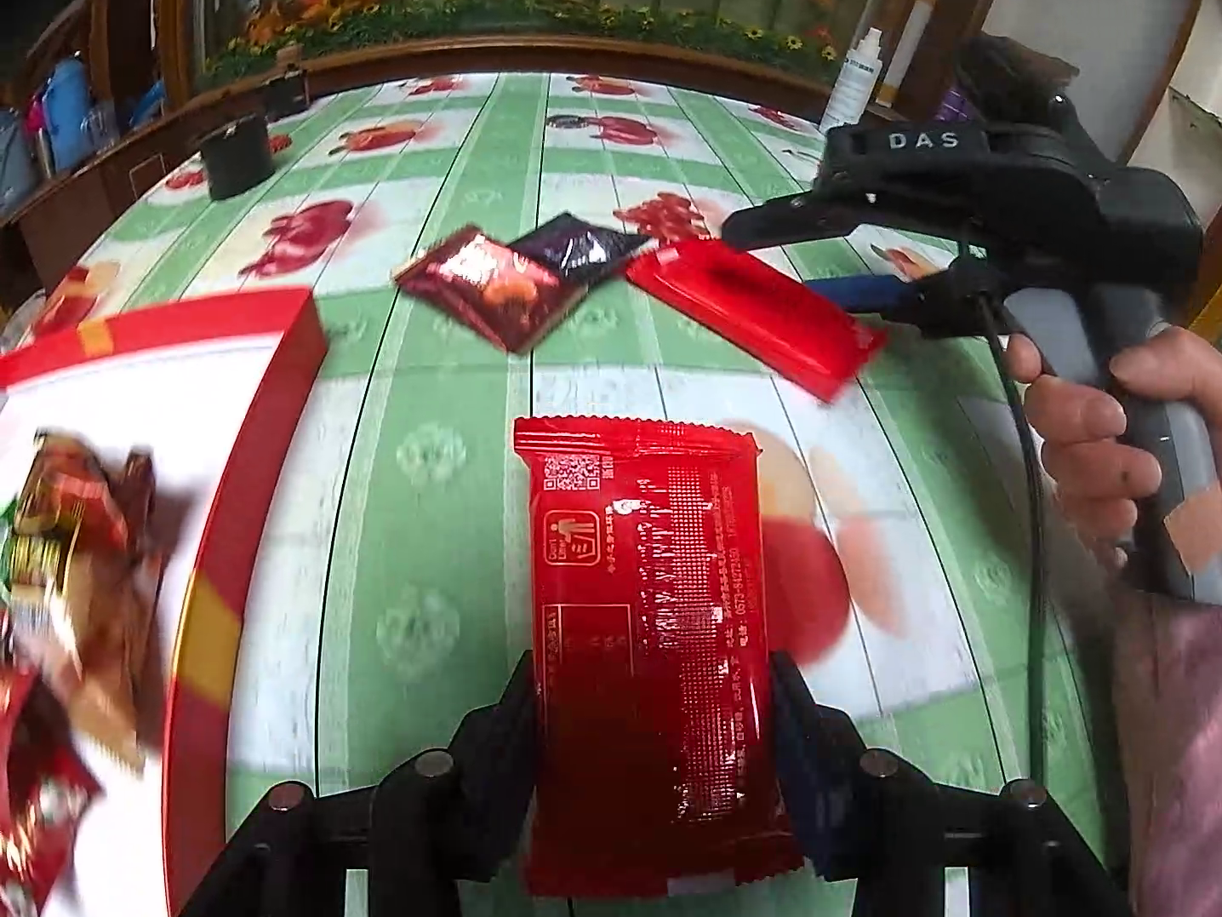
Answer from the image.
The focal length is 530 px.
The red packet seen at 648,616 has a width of 5.0cm.
